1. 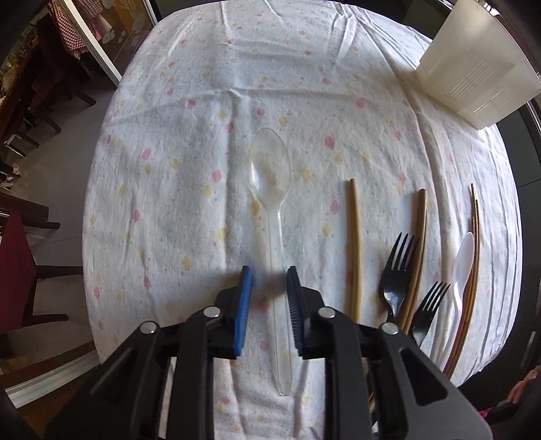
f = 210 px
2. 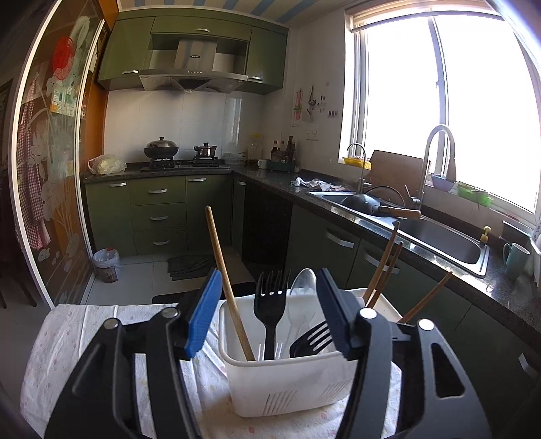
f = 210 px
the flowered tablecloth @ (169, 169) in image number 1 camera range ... 14.0 cm.
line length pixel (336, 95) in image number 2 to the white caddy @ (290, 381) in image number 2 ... 167.6 cm.
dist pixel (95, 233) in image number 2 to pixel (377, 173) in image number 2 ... 213.4 cm.
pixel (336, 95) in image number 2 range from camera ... 130.4 cm.
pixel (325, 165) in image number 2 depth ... 153.3 cm.
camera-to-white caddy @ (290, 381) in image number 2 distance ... 12.0 cm.
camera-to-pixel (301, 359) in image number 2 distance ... 10.8 cm.
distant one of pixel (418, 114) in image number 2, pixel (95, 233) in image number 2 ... Pixel (95, 233) in image number 2.
